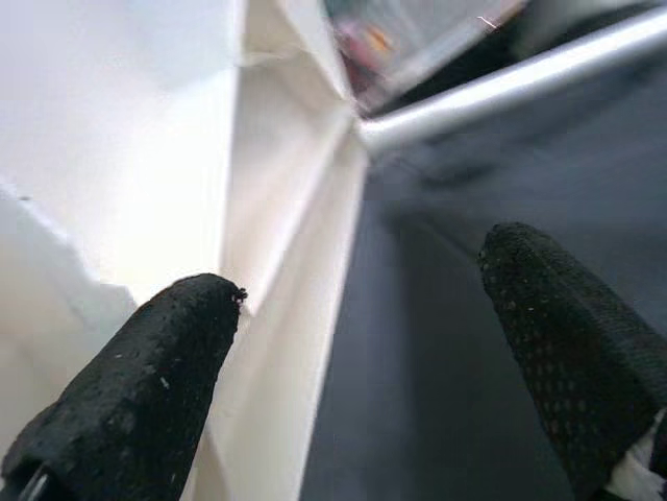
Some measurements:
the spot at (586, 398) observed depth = 6.4 cm
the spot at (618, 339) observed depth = 6.0 cm
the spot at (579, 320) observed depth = 6.5 cm
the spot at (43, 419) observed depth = 5.5 cm
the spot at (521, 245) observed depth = 8.3 cm
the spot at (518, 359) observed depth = 8.6 cm
